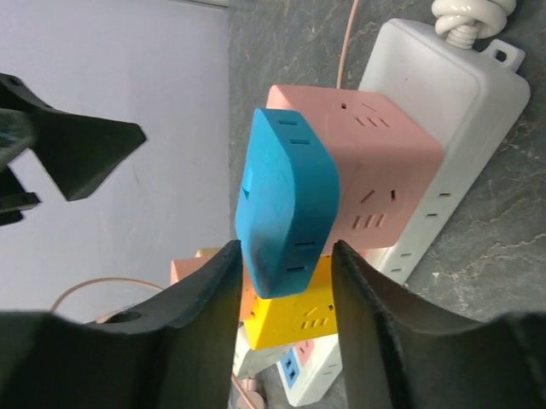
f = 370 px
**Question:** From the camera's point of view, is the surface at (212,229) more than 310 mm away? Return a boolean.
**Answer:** true

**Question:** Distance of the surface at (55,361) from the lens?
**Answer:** approximately 36 mm

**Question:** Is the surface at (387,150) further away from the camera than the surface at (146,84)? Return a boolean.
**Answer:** false

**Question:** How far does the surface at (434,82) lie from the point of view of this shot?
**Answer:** approximately 154 mm

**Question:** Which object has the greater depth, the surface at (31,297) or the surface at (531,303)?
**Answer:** the surface at (31,297)

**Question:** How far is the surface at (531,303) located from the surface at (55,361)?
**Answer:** approximately 171 mm

